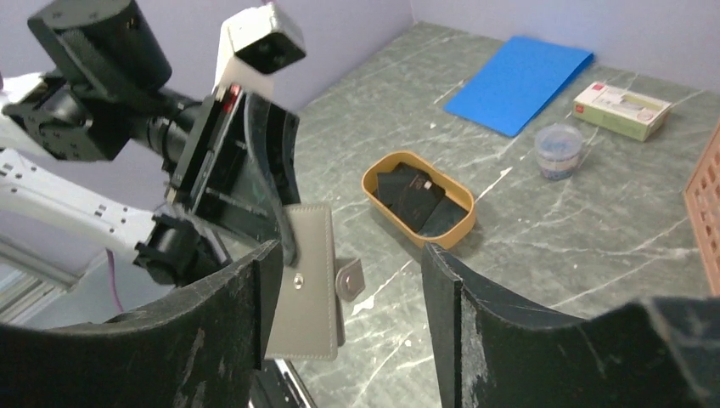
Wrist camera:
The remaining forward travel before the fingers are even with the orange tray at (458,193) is 281 mm.
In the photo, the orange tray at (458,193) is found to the right of the gripper.
